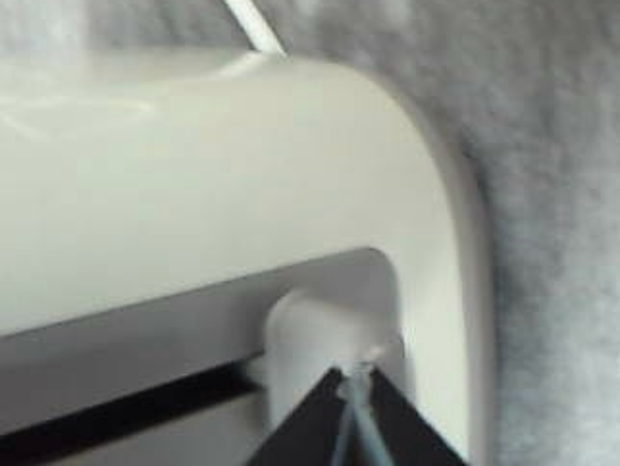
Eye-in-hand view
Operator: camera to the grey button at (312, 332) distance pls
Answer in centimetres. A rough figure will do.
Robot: ~15 cm
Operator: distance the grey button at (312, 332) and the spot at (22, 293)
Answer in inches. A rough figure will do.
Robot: ~2 in
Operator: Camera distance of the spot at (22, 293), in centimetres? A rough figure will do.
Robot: ~13 cm
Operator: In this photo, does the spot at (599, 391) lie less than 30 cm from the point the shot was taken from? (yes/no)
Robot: yes
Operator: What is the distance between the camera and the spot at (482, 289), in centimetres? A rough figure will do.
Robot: ~20 cm
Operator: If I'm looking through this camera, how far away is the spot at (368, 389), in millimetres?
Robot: ~119 mm
